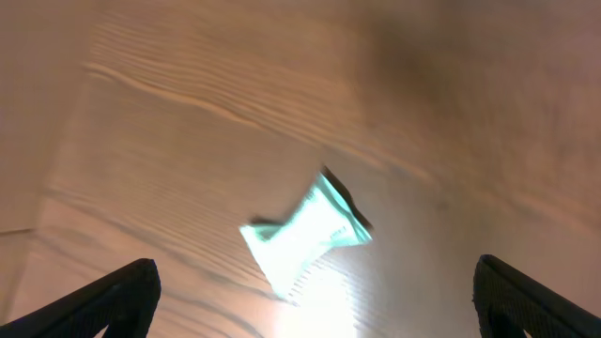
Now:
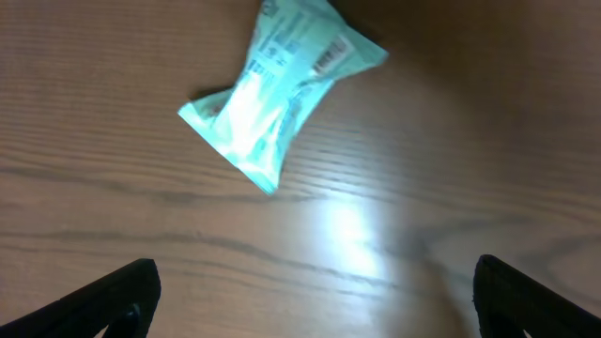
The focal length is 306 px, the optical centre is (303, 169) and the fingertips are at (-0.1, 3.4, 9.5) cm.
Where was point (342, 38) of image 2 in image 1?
[349, 225]
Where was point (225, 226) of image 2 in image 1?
[239, 306]
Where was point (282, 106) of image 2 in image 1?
[306, 250]
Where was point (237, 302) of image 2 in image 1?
out of view
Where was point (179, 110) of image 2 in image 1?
[241, 227]
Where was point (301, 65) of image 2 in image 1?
[323, 232]
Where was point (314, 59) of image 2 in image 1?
[330, 232]
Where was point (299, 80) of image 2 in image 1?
[319, 240]
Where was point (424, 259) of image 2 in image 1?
out of view
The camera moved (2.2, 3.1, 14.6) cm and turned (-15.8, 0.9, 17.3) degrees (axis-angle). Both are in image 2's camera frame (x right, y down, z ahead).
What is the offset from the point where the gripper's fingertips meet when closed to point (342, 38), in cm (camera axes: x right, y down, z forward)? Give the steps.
In image 1: (349, 225)
Lens distortion: small
With the camera's turn undone = (349, 225) rotated by (15.8, -0.9, -17.3) degrees = (346, 126)
Parallax in y = 126 - 38 = 88 px
Pixels from centre = 126 - 169 = -43 px
Depth = (focal length × move down - pixels from centre × move ahead) / parallax = (306 × 3.1 - (-43) × 14.6) / 88 = (948.6 - (-627.8)) / 88 = 1576.4 / 88 = 17.9 cm
Right of the camera = (x - centre x) × depth / focal length = (342 - 303) × 17.9 / 306 = 2.3 cm
Down from the camera = (y - centre y) × depth / focal length = (38 - 169) × 17.9 / 306 = -7.7 cm
Offset = (right, down, depth) - fingertips = (2.3, -7.7, 17.9) - (-0.1, 3.4, 9.5) = (2.4, -11.1, 8.4) cm
Would closing now pinch that exact spot? no
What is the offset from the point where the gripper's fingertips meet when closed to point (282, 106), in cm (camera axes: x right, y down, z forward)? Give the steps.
In image 1: (306, 250)
Lens distortion: small
With the camera's turn undone = (306, 250) rotated by (15.8, -0.9, -17.3) degrees = (312, 161)
Parallax in y = 161 - 106 = 55 px
Pixels from centre = 161 - 169 = -8 px
Depth = (focal length × move down - pixels from centre × move ahead) / parallax = (306 × 3.1 - (-8) × 14.6) / 55 = (948.6 - (-116.8)) / 55 = 1065.4 / 55 = 19.4 cm
Right of the camera = (x - centre x) × depth / focal length = (282 - 303) × 19.4 / 306 = -1.3 cm
Down from the camera = (y - centre y) × depth / focal length = (106 - 169) × 19.4 / 306 = -4.0 cm
Offset = (right, down, depth) - fingertips = (-1.3, -4.0, 19.4) - (-0.1, 3.4, 9.5) = (-1.2, -7.4, 9.9) cm
Would closing now pinch that exact spot? no
